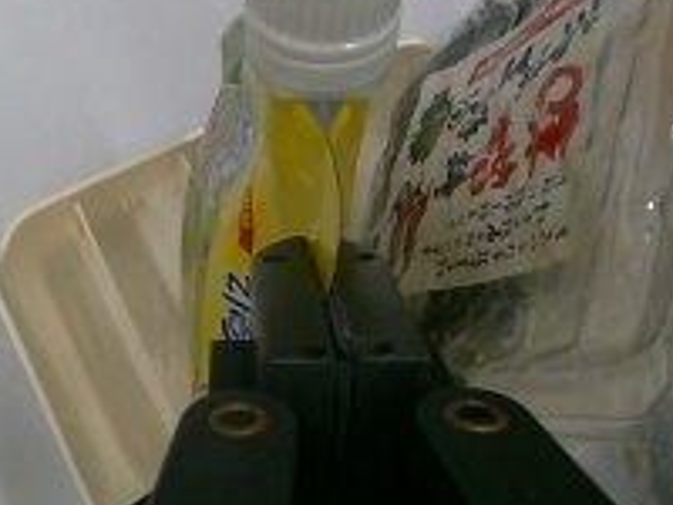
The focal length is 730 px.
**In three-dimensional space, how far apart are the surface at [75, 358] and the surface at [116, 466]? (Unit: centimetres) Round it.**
Approximately 5 centimeters.

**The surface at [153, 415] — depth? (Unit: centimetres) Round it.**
Approximately 33 centimeters.

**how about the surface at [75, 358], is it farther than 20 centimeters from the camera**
Yep.

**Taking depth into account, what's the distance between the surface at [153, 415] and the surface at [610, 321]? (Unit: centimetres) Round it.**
Approximately 23 centimeters.

